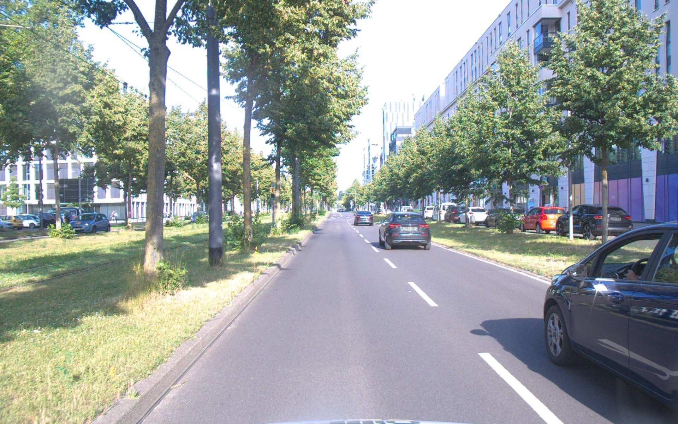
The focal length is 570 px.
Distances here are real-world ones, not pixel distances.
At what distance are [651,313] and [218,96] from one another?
11340 millimetres

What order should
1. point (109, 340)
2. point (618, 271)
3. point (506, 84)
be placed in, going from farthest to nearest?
point (506, 84), point (109, 340), point (618, 271)

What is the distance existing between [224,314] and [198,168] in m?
49.6

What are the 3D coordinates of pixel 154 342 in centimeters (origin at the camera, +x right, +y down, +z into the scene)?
(-195, 131, 585)

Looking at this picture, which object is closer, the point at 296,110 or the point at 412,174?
the point at 296,110

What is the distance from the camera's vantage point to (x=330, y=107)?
26682 mm

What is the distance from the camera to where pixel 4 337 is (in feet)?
21.5

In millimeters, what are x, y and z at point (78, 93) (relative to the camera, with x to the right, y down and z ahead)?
(-13127, -5398, 28104)

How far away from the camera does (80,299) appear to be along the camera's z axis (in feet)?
31.5

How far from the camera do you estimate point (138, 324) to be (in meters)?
7.08

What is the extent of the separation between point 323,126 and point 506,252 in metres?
10.8

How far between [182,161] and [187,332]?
1709 inches

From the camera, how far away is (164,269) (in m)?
8.84

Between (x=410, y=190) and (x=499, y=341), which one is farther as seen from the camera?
(x=410, y=190)

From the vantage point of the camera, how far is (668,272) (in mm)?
4575

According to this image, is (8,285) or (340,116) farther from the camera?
(340,116)

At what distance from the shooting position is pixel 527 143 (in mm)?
29829

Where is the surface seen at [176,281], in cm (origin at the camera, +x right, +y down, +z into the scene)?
(-260, 107, 883)

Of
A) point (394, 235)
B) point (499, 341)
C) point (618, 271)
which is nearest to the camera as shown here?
point (618, 271)

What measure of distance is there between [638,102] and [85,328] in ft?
56.5

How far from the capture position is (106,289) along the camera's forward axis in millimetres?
10646

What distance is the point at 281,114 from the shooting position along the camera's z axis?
2655 cm

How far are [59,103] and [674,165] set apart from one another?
1464 inches
